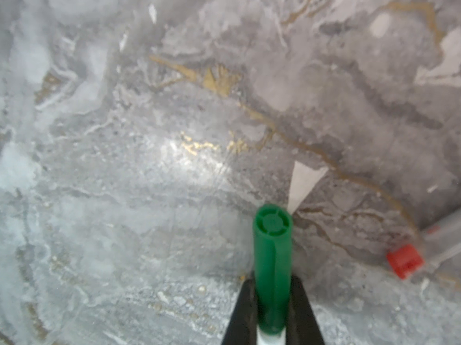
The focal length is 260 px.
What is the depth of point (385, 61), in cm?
6.7
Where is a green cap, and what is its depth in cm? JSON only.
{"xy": [273, 221], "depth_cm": 7.8}
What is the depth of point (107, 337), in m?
0.119
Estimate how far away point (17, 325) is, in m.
0.125
